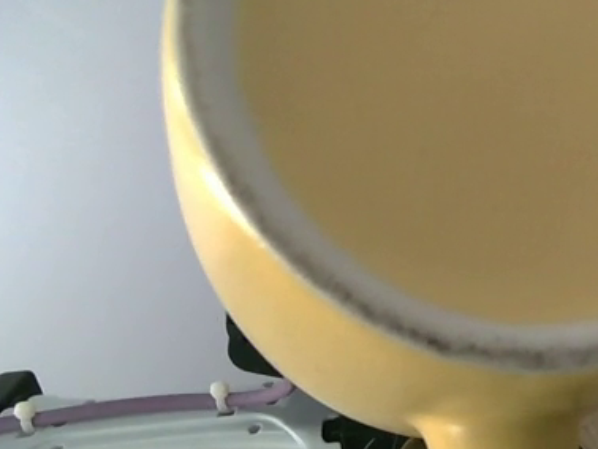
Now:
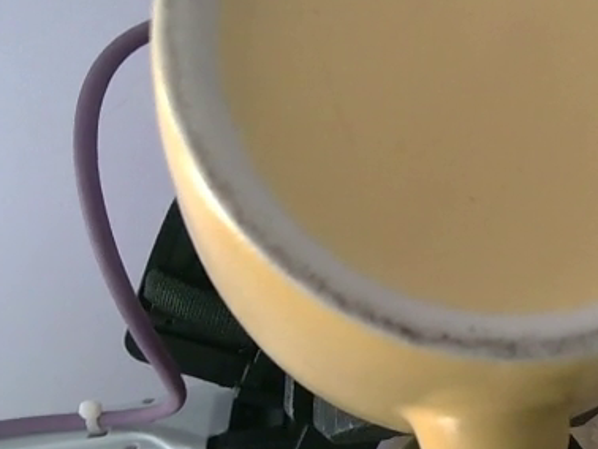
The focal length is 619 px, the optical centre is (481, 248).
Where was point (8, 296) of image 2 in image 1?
[147, 278]
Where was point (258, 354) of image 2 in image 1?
hidden
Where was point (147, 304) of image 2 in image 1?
moved
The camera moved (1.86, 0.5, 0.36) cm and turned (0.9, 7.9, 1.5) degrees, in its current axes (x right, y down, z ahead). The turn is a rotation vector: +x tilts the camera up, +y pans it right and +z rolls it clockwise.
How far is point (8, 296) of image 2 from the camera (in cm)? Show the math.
In image 1: (147, 278)
Lens distortion: too large to triangulate
Depth by eye ~ 58.0 cm
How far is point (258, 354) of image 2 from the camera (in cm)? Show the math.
In image 1: hidden, so can't triangulate
Depth by eye ~ 26.9 cm
